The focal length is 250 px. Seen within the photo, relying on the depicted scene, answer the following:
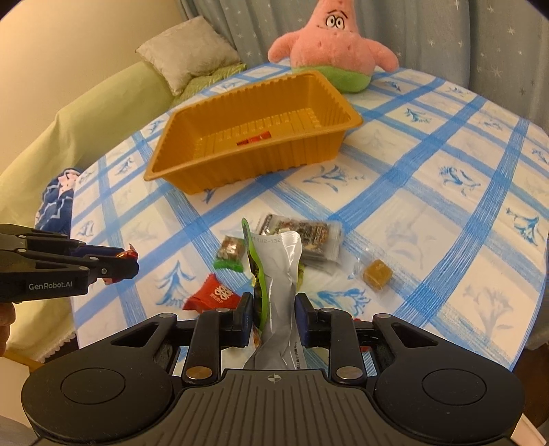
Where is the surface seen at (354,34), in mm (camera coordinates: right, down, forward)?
(148, -374, 347)

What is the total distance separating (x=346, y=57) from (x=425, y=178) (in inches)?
10.42

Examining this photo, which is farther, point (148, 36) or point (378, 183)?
point (148, 36)

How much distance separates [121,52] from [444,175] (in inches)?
66.27

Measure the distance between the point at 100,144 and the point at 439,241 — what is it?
4.834 ft

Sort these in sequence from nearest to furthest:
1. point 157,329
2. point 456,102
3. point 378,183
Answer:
point 157,329
point 378,183
point 456,102

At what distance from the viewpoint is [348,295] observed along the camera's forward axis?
21.1 cm

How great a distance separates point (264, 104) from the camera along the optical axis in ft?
1.34

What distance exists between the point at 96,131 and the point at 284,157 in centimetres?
126.9

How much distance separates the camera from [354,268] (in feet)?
0.74

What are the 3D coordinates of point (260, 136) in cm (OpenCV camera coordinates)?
(-2.0, -14.5, 34.8)

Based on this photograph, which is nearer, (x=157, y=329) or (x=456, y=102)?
(x=157, y=329)

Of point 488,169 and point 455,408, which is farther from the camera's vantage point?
point 488,169

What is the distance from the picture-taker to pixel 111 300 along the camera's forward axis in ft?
0.86

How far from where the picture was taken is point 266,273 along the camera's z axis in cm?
13.9

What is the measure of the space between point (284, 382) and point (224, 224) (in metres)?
0.25

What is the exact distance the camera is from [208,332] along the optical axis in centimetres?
7.8

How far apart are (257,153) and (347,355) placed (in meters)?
0.26

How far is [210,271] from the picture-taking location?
0.26 metres

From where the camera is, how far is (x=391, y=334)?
7.3 cm

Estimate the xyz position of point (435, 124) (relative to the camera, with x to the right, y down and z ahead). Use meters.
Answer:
(0.267, -0.186, 0.332)

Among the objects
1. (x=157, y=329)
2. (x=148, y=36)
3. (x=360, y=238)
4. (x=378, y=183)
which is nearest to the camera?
(x=157, y=329)

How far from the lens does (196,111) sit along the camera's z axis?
0.41m
